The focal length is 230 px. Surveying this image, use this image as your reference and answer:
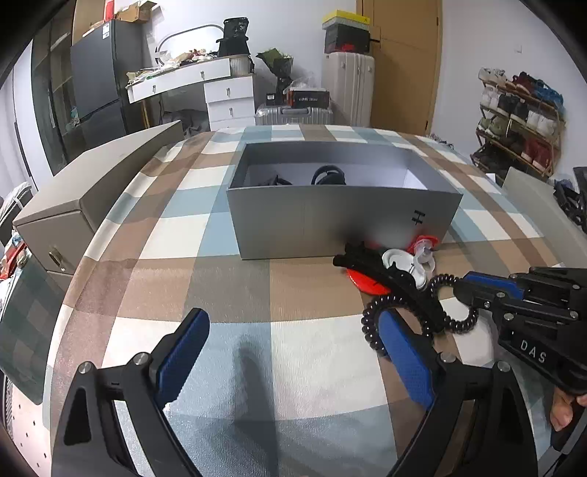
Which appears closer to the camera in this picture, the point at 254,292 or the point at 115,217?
the point at 254,292

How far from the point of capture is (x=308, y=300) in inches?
6.09

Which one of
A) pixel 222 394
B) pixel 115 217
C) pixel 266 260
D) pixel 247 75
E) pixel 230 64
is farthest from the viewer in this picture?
pixel 247 75

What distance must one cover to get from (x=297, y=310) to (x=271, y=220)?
6.5cm

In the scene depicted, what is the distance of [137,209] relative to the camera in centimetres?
24.2

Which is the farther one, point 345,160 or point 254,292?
point 345,160

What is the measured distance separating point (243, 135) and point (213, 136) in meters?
0.066

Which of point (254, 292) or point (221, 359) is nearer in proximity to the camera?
point (221, 359)

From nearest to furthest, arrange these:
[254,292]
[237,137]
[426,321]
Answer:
[426,321] → [254,292] → [237,137]

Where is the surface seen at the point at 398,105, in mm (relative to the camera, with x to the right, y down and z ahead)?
(1022, -1408, 1688)

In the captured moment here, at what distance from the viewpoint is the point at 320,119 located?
1.203 meters

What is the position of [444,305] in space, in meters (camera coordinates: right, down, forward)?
(0.119, 0.043, 0.146)

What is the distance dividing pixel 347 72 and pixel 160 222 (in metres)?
1.552

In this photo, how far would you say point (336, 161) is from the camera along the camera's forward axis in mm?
225

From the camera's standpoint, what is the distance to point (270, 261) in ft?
0.591

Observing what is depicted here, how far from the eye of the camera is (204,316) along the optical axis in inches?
4.21

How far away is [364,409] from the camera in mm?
100

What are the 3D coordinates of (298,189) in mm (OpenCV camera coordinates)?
(3, -39, 142)

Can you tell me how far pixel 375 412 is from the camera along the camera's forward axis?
9.8 centimetres

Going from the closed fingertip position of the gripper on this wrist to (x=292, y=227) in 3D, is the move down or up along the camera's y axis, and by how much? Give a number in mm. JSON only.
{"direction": "up", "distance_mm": 52}

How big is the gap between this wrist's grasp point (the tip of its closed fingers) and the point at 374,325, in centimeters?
5.4

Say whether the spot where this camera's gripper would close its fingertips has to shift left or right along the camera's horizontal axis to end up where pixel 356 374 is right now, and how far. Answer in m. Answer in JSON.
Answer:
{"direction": "right", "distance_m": 0.038}

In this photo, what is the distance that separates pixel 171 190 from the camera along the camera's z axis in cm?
26.9

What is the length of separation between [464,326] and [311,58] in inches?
80.81

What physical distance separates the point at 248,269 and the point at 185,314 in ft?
0.200

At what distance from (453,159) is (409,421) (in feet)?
1.764

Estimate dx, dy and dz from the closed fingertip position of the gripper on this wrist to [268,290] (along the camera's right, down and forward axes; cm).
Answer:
(-1.8, -0.6, 3.0)
